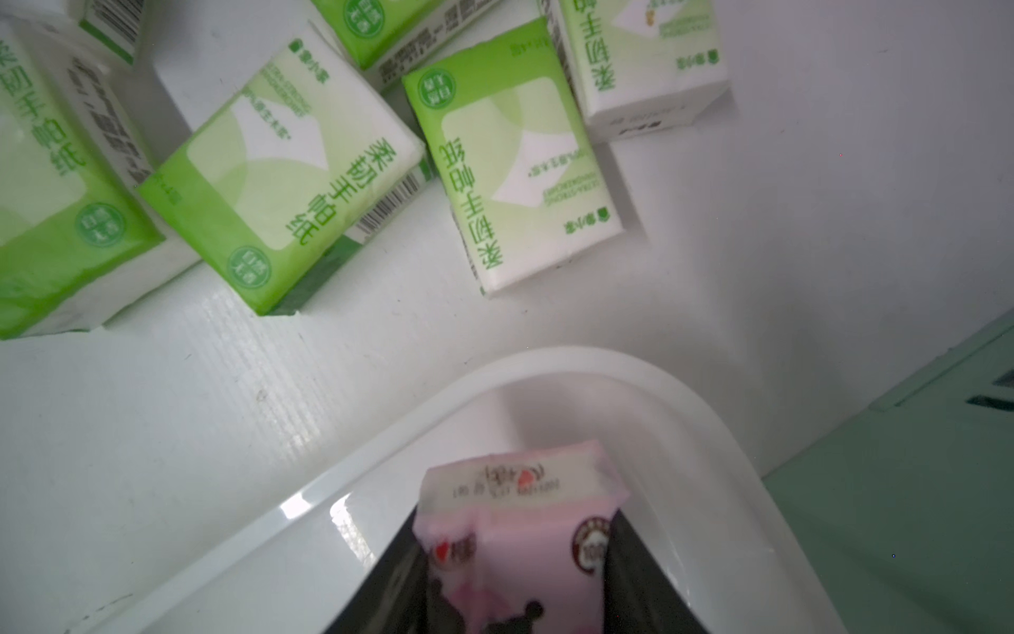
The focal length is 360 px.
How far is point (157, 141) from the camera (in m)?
0.133
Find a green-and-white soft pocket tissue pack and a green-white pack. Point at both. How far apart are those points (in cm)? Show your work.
Green-and-white soft pocket tissue pack: pixel (639, 51), depth ≈ 12.0 cm
Green-white pack: pixel (491, 100), depth ≈ 11.7 cm
Offset in the image plane ≈ 5.2 cm
Depth offset = 12.0 - 11.7 = 0.3 cm
Distance = √(offset in the image plane² + depth offset²) = √(5.2² + 0.3²) = 5.2 cm
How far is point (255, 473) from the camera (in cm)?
13.6
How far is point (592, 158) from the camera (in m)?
0.121
